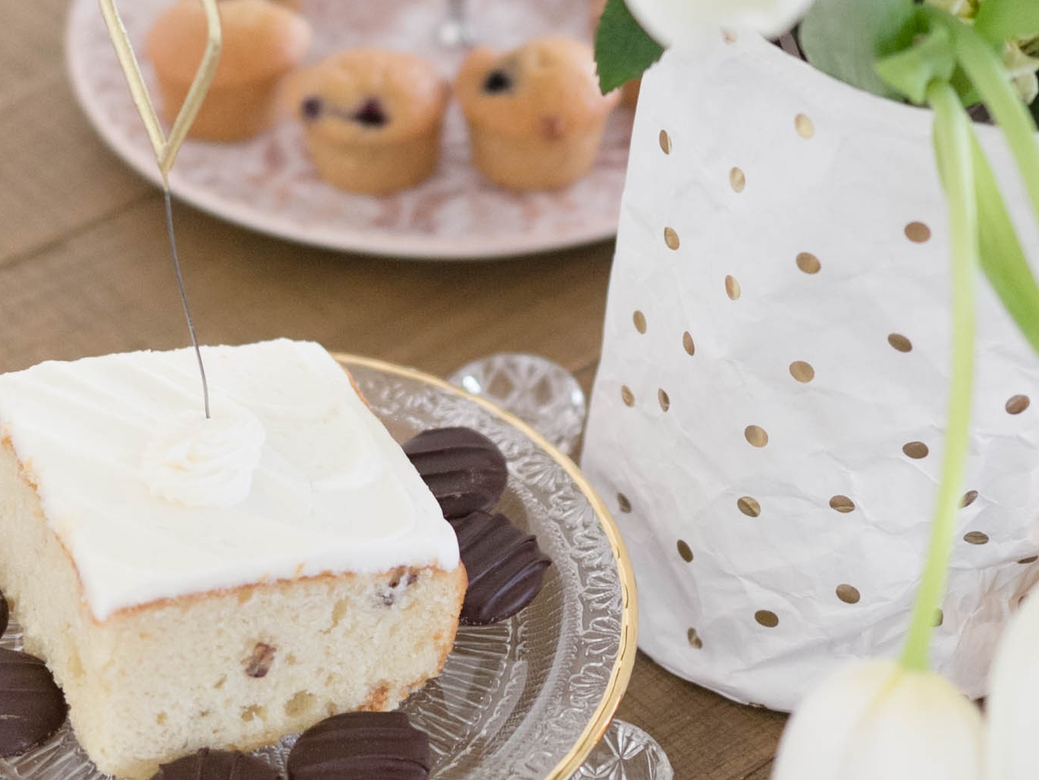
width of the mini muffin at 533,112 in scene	0.042 metres.
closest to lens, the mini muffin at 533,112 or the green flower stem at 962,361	The green flower stem.
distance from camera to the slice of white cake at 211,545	0.542 metres.
